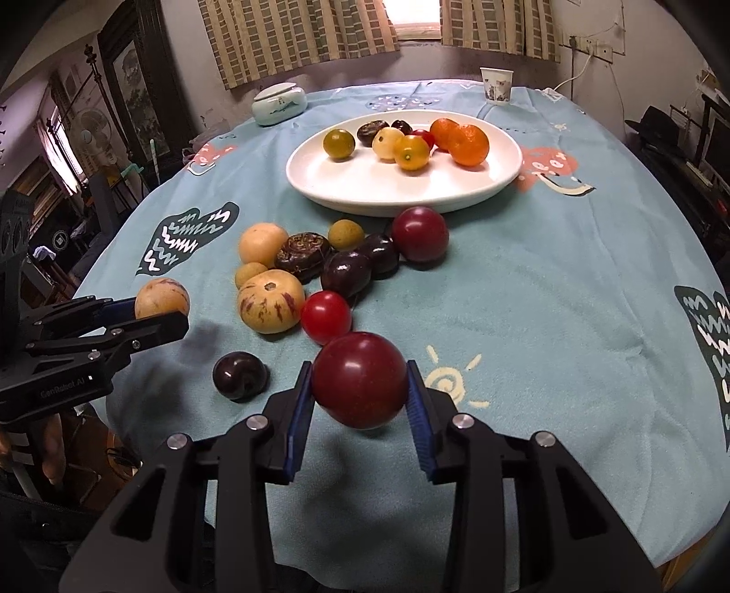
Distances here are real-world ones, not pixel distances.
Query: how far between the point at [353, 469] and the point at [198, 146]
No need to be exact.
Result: 129 cm
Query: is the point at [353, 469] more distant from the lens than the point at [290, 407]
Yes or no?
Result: Yes
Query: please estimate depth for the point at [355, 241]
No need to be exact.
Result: 21 cm
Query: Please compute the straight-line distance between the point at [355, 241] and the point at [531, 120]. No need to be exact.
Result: 42 cm
